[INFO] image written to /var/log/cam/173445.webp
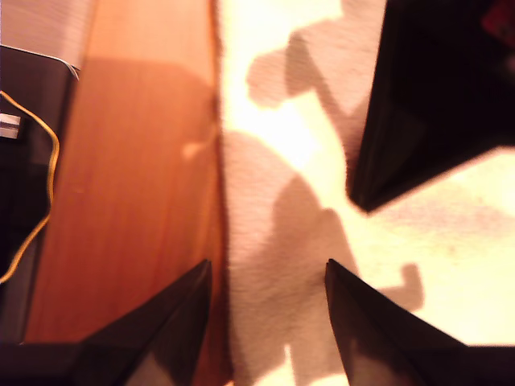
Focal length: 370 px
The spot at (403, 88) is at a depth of 10.0 centimetres.
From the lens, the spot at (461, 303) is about 16.7 centimetres away.
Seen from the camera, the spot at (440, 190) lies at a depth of 16.7 centimetres.
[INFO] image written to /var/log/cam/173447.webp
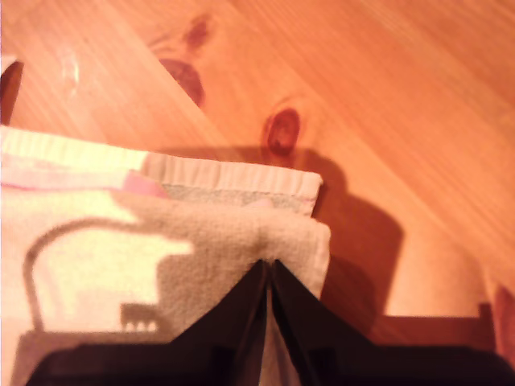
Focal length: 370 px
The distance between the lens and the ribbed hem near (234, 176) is 15.8 centimetres.
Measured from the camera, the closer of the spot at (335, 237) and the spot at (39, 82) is the spot at (335, 237).
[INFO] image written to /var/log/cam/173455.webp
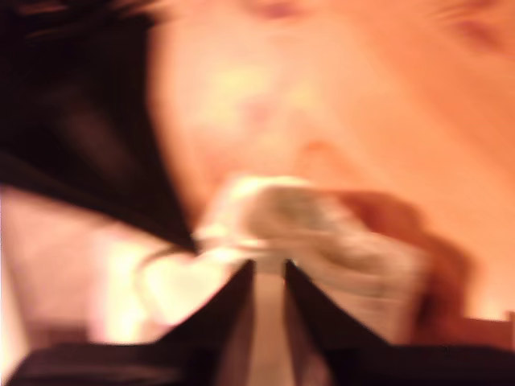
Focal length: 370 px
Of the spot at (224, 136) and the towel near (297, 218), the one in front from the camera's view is the towel near (297, 218).
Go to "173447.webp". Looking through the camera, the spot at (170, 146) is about 17.1 centimetres away.
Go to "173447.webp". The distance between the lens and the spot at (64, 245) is 15.0 centimetres.
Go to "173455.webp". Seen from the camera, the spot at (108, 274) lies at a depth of 26.4 centimetres.
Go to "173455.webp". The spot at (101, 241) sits 27.1 centimetres from the camera.
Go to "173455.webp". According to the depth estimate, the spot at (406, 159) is 21.4 centimetres from the camera.
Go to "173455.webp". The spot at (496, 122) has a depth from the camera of 20.2 centimetres.
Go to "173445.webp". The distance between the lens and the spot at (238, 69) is 14.0 centimetres.
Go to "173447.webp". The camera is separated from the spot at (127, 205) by 14.9 centimetres.
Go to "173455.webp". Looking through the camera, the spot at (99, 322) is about 26.3 centimetres away.
